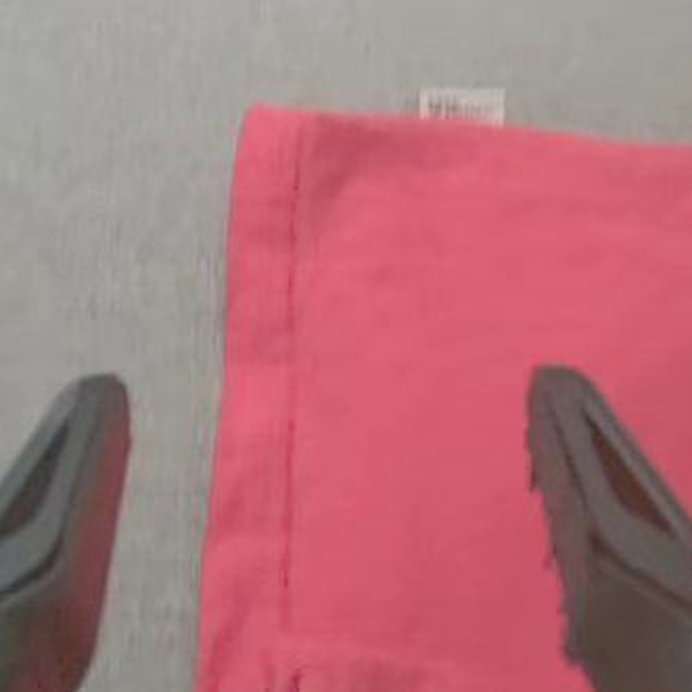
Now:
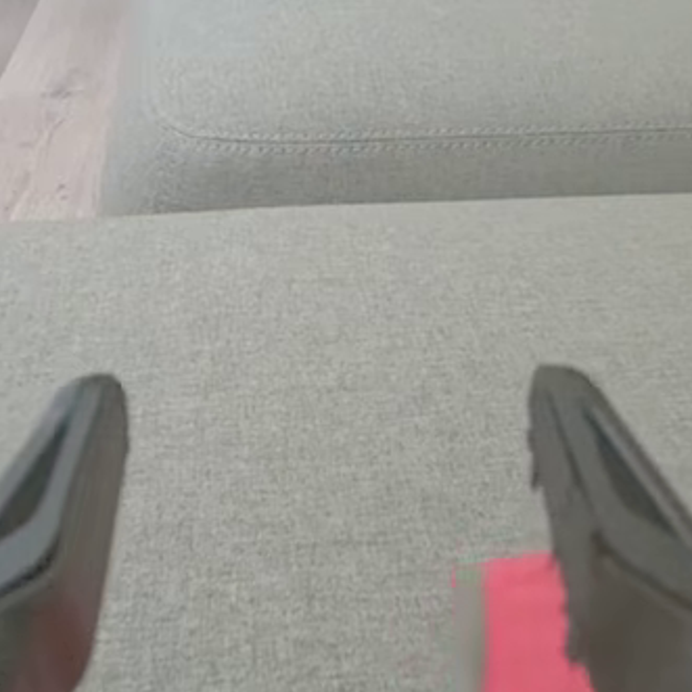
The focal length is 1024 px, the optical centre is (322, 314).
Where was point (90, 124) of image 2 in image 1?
out of view
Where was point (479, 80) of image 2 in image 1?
out of view
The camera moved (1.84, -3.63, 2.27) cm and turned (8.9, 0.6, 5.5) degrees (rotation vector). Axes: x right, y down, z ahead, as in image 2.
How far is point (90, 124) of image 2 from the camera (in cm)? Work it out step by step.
Match in image 1: out of view, so can't triangulate
Depth by eye ≈ 143.2 cm
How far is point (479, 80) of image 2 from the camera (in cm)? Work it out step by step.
Match in image 1: out of view, so can't triangulate
Depth by eye ≈ 61.3 cm
